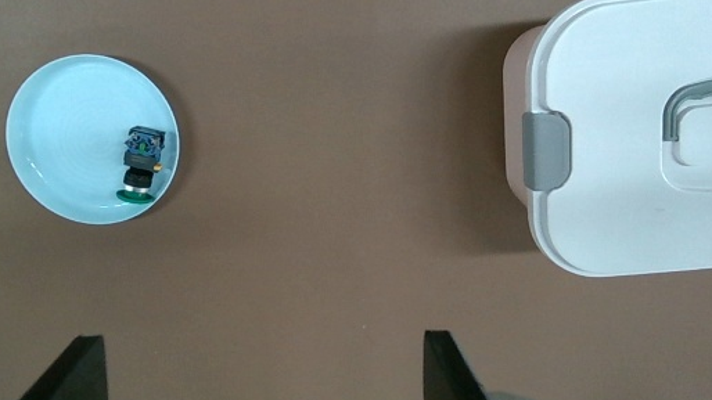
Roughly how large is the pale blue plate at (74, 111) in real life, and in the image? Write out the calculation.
Actual size ≈ 18.2 cm
Edges: (7, 139), (178, 139)
Size in pixels = 178 − 7 = 171 px
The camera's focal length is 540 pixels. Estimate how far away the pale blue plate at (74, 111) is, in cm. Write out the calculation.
Distance from the camera = focal length × actual size / size in pixels = 540 × 18.2 / 171 = 57.5 cm
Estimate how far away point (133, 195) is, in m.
0.568
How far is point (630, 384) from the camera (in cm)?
63.7
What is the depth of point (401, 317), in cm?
62.3
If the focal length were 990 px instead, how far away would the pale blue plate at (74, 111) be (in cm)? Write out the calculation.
Distance from the camera = focal length × actual size / size in pixels = 990 × 18.2 / 171 = 105.4 cm
